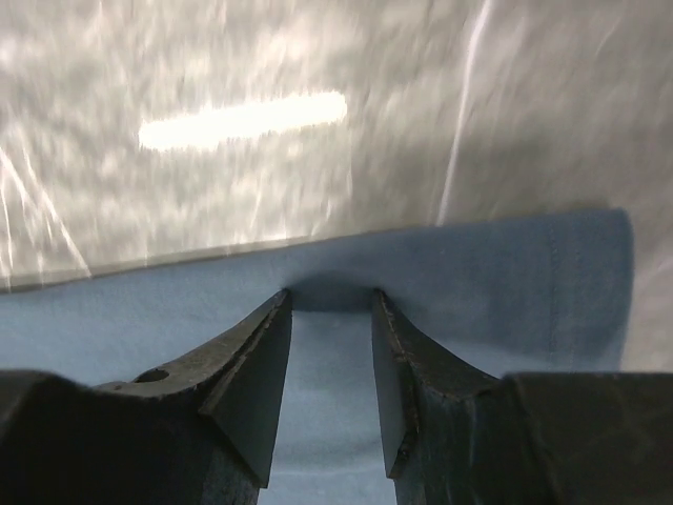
1. Find the real distance, not the image one, between point (x=596, y=56) and point (x=51, y=118). (in millimeters)
About 177mm.
2. Estimate the distance from the camera to point (x=596, y=56). (in millimeters)
Close to 110mm.
3. Given point (x=51, y=118) and point (x=202, y=485), return the one farther from the camera.
That would be point (x=51, y=118).
